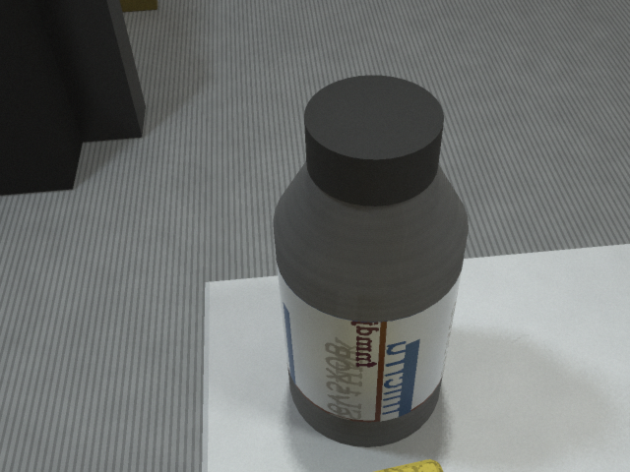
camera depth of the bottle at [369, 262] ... 158 mm
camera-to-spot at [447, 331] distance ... 190 mm
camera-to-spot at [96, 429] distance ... 1029 mm
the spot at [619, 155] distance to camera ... 1406 mm
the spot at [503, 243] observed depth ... 1254 mm
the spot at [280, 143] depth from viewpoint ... 1466 mm
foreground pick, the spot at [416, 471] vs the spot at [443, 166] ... the spot at [416, 471]
